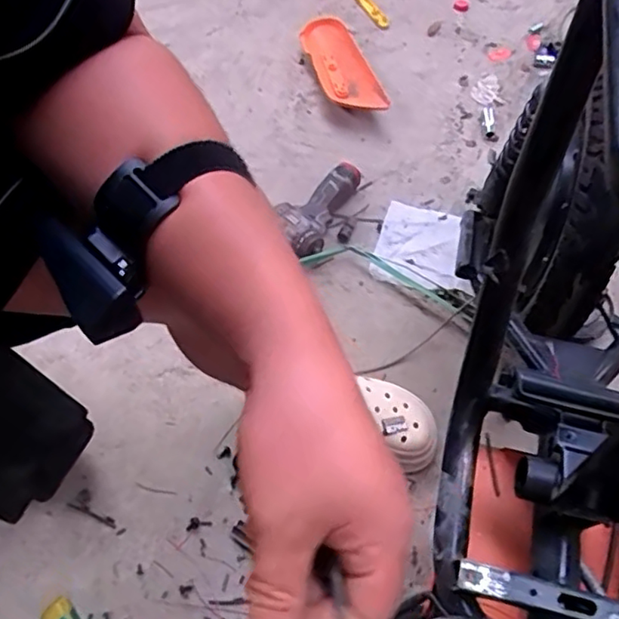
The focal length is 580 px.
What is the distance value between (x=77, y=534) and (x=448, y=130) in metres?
0.975

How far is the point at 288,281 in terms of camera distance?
0.269 m

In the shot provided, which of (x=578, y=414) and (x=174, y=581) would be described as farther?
(x=174, y=581)

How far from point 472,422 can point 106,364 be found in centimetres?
60.5

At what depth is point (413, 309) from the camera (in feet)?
3.175

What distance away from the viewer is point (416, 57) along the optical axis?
1.285 m

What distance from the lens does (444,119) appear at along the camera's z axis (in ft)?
3.902

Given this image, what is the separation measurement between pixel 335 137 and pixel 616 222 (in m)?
0.689

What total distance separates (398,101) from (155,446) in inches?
32.51

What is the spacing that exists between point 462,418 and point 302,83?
2.999 ft

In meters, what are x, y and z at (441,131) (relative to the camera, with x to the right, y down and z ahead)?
(0.262, -0.354, 1.166)

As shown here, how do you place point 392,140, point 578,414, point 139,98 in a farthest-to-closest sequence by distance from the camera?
1. point 392,140
2. point 578,414
3. point 139,98

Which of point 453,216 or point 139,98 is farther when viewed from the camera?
point 453,216

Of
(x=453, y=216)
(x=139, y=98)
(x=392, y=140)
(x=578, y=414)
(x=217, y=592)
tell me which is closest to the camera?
(x=139, y=98)

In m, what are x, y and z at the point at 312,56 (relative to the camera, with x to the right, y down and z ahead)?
(0.007, -0.543, 1.257)

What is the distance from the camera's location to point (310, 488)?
23.9cm

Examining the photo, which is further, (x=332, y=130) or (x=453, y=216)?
(x=332, y=130)

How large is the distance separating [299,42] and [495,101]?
1.441ft

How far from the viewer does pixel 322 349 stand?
25.8 centimetres

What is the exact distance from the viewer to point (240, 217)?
284 mm

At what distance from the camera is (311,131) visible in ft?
3.890

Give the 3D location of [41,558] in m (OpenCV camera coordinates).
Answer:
(-0.356, 0.331, 0.775)

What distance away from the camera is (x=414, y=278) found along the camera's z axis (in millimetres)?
974
